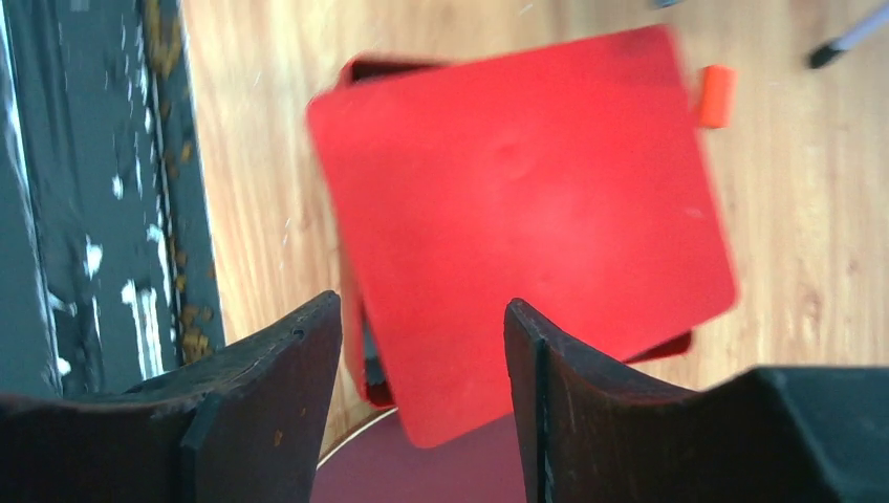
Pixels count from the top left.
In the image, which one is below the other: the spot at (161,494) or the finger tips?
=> The spot at (161,494).
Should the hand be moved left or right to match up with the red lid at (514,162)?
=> Right.
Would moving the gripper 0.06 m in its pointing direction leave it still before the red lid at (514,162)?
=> Yes.
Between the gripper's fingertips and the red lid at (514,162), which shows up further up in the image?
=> The red lid at (514,162).
